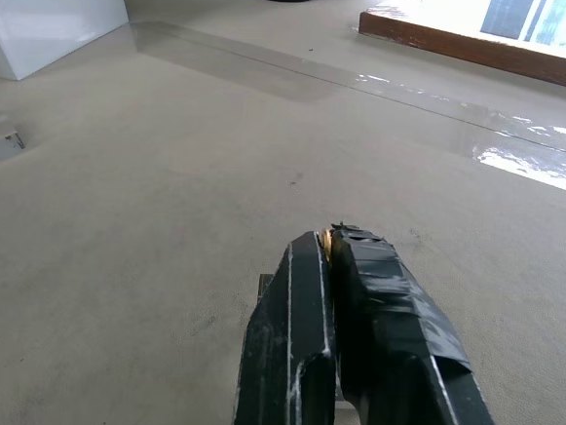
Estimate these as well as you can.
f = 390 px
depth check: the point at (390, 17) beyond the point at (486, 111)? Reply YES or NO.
YES
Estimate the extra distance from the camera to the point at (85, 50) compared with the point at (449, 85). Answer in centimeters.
~5.4 centimetres
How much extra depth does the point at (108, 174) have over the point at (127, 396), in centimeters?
~6.5 centimetres
